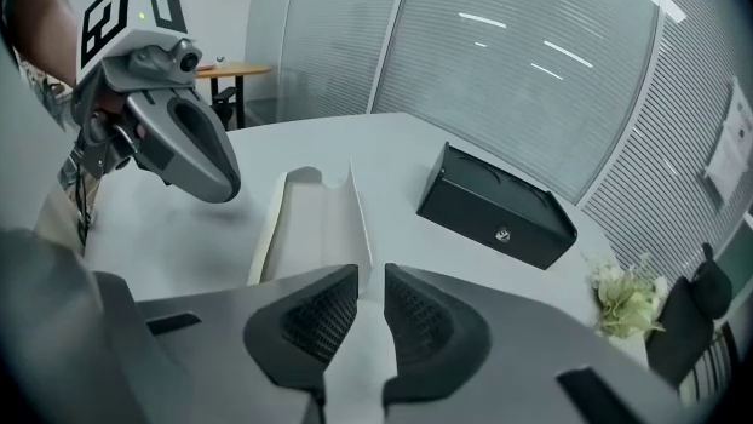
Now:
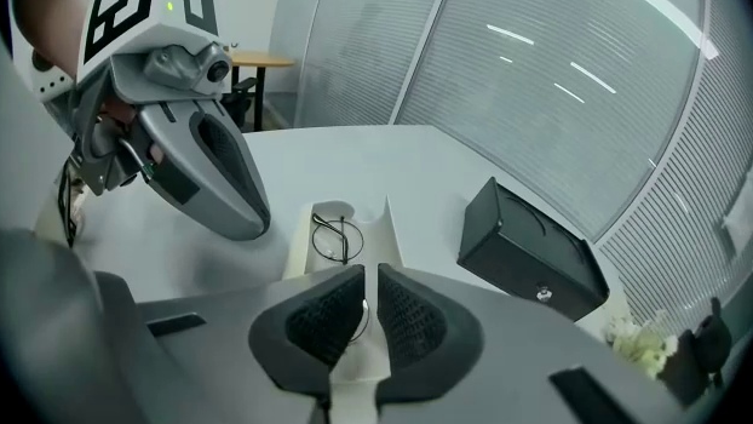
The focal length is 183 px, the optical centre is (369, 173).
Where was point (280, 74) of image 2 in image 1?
[258, 81]
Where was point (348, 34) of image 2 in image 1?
[319, 35]
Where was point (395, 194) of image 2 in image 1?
[361, 166]
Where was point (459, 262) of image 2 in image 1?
[418, 212]
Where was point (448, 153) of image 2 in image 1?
[418, 133]
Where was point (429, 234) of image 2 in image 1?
[391, 193]
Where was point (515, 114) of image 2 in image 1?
[480, 91]
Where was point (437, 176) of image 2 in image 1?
[404, 151]
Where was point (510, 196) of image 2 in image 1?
[464, 157]
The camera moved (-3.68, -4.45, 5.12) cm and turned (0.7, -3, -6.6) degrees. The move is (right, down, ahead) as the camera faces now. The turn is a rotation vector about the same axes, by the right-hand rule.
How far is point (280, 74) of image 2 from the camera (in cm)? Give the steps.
Same point in image 1: (258, 81)
Lens distortion: too large to triangulate
Estimated depth ≈ 185.9 cm
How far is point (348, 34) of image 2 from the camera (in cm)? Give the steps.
Same point in image 1: (319, 35)
Lens distortion: too large to triangulate
Estimated depth ≈ 108.4 cm
